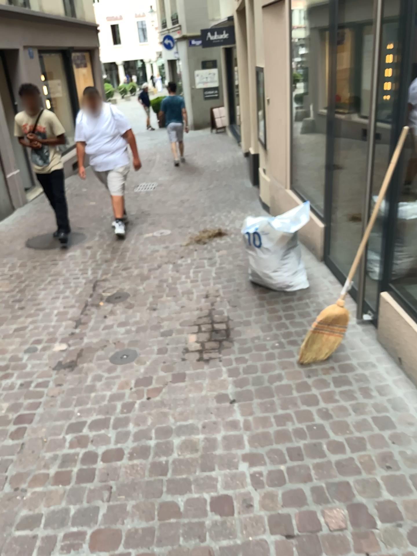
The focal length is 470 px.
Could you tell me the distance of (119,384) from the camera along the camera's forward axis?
2711mm

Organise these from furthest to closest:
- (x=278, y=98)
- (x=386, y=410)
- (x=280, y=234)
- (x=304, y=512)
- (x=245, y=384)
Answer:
(x=278, y=98), (x=280, y=234), (x=245, y=384), (x=386, y=410), (x=304, y=512)

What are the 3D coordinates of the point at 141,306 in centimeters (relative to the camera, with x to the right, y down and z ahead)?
(-52, 27, 365)

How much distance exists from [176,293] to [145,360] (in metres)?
0.96

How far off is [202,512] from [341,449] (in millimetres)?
673

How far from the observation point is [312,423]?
7.33ft

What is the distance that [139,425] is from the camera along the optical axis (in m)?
2.35

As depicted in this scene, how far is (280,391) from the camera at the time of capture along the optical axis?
248cm

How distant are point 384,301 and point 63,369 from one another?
200 cm

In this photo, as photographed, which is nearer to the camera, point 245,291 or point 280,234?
point 280,234

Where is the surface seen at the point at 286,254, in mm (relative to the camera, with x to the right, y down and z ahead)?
(586, -132, 3463)

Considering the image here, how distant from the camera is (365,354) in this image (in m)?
2.70

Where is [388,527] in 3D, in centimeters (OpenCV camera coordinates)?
(66, 93, 170)

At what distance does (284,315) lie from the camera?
3236 mm

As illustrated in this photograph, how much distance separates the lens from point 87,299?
12.7ft

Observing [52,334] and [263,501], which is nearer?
[263,501]

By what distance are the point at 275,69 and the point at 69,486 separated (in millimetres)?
4159

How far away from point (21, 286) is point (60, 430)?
7.19 feet

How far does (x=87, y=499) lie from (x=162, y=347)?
1.20 m

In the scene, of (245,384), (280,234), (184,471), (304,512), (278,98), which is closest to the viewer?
(304,512)

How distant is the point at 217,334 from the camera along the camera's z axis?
3107mm

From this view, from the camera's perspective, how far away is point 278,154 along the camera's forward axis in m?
4.83

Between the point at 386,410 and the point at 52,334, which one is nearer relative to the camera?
the point at 386,410
